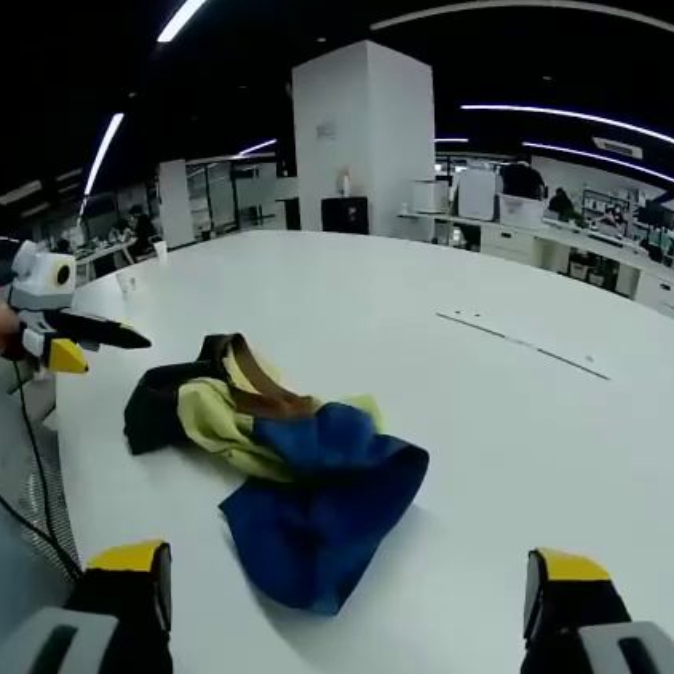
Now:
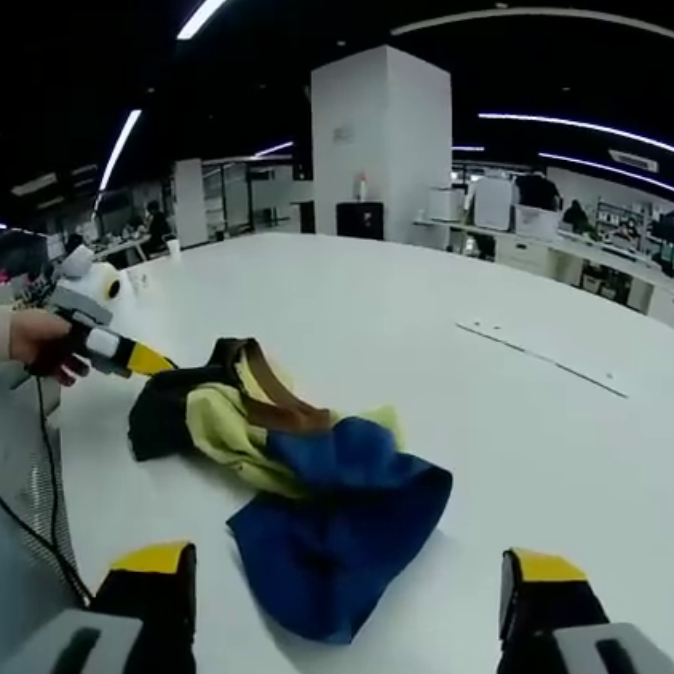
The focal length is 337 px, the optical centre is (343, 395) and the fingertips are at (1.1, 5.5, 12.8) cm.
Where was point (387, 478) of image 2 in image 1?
[365, 458]
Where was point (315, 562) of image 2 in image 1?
[300, 540]
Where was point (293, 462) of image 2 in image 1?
[278, 447]
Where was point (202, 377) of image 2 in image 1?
[192, 372]
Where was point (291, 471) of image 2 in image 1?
[277, 456]
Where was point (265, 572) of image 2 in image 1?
[255, 550]
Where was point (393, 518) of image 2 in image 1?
[371, 495]
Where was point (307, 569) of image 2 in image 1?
[294, 546]
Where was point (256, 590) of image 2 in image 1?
[247, 567]
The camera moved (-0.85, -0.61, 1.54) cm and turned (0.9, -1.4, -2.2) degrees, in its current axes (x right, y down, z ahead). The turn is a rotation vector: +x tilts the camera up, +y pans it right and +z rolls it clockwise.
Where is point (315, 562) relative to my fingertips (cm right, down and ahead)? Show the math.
Match in image 1: (300, 540)
Lens distortion: too large to triangulate
Depth ~ 17.6 cm
Right of the camera ~ -1.6 cm
Down from the camera ~ 9.6 cm
From the fingertips = (right, down, depth) - fingertips = (-1.6, 9.6, 17.6) - (1.1, 5.5, 12.8) = (-2.7, 4.1, 4.8) cm
Between the fingers? no
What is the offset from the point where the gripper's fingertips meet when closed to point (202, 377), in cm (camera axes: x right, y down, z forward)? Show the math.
Match in image 1: (192, 372)
Lens distortion: small
Corrected for the turn = (192, 372) rotated by (-0.9, 1.4, 2.2) degrees = (203, 372)
Shift in y = 372 - 377 = -5 px, too small to triangulate
Depth ~ 29.8 cm
Right of the camera ~ -13.4 cm
Down from the camera ~ -1.7 cm
From the fingertips = (right, down, depth) - fingertips = (-13.4, -1.7, 29.8) - (1.1, 5.5, 12.8) = (-14.5, -7.2, 17.0) cm
Between the fingers? no
